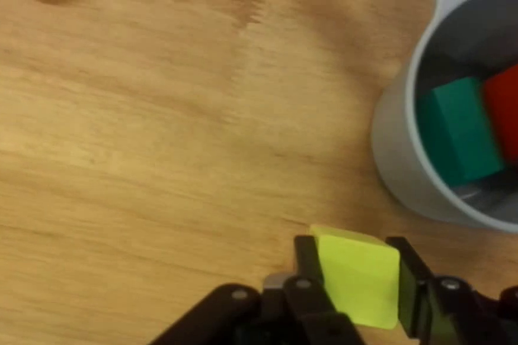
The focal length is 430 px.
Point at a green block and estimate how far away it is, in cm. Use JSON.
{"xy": [454, 125], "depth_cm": 17.4}
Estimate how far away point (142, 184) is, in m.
0.190
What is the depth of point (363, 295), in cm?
15.1
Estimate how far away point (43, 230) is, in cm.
18.5
